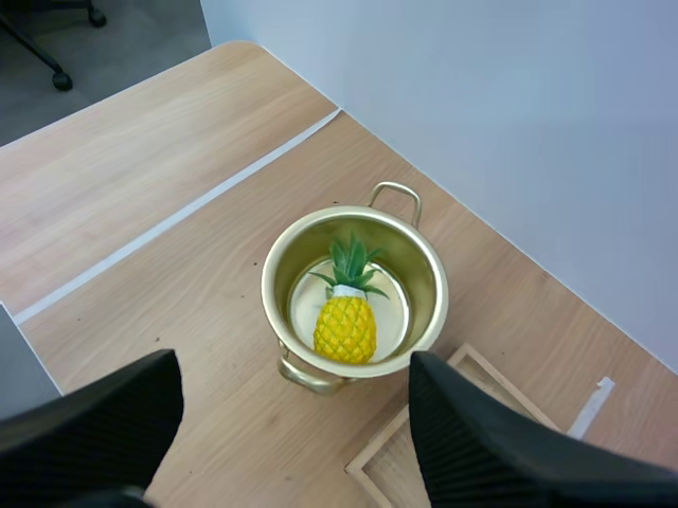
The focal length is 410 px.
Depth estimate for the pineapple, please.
I'd say 353 millimetres.
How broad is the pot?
I'd estimate 163 millimetres.
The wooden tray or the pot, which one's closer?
Should be the wooden tray.
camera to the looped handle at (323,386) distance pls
Estimated at 299 millimetres.
